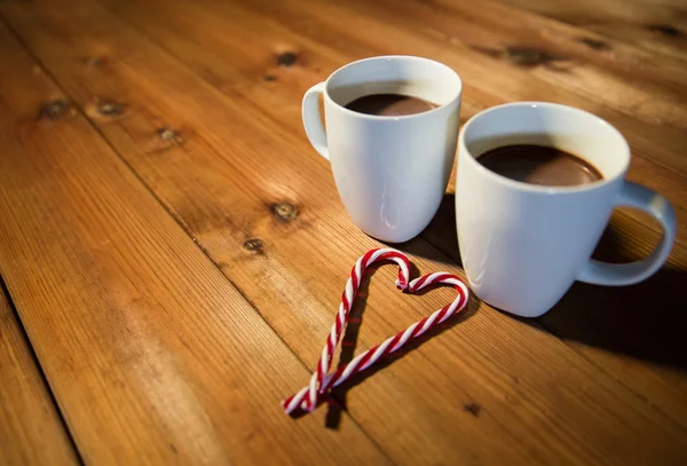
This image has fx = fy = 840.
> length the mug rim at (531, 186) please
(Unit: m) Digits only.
0.085
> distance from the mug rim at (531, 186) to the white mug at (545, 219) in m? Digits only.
0.019
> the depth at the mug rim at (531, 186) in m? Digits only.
0.416
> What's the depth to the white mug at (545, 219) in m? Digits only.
0.421
